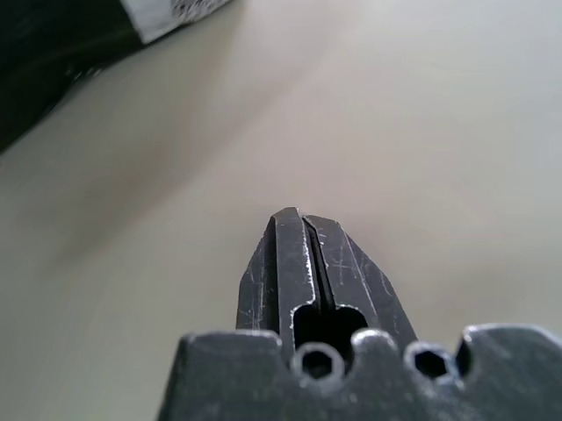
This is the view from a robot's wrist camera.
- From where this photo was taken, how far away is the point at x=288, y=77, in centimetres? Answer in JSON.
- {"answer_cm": 11.6}
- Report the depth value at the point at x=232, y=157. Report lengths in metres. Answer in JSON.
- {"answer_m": 0.108}
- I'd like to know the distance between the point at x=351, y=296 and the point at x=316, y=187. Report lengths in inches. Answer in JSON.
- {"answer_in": 1.7}
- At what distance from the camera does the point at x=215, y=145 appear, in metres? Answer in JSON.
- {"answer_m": 0.110}
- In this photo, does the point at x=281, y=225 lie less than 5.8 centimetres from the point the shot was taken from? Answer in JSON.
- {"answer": false}
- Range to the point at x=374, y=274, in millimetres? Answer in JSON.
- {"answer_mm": 74}
